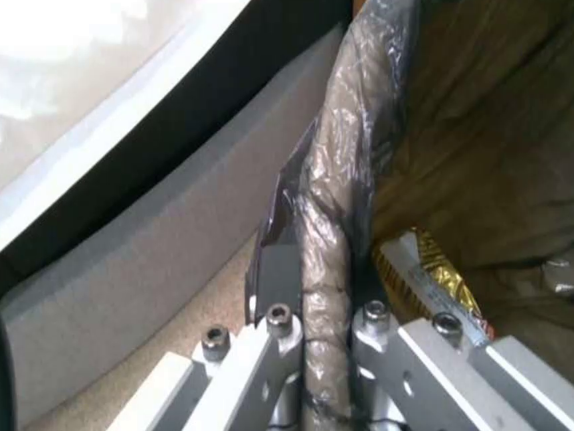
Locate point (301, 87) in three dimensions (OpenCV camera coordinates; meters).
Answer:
(0.031, -0.203, 0.700)

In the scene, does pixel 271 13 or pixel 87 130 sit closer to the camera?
pixel 87 130

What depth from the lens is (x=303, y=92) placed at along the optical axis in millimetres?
714

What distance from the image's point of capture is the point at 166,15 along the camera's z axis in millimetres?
361

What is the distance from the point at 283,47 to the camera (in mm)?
627

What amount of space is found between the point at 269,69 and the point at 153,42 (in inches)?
11.13

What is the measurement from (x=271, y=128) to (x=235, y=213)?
14.4cm

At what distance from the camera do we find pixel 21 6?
0.30 metres

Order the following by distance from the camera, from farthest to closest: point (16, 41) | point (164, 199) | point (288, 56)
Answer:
point (288, 56)
point (164, 199)
point (16, 41)

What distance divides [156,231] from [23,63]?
0.757 feet

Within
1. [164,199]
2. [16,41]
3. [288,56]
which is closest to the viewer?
[16,41]

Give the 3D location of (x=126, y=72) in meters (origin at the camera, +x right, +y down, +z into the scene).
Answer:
(-0.174, -0.117, 0.355)

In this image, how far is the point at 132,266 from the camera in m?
0.50

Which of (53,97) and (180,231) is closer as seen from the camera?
(53,97)

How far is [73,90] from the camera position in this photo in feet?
1.11

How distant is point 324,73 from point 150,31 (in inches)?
18.14

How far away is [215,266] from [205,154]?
0.616 feet

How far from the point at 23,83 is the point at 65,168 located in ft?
0.24

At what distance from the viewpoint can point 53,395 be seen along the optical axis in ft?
1.77

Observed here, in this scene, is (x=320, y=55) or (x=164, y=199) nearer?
(x=164, y=199)

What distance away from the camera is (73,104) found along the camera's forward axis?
1.116 ft

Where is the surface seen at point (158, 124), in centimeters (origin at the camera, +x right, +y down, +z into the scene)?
(-17.2, -9.2, 43.8)

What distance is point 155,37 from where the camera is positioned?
0.36 meters
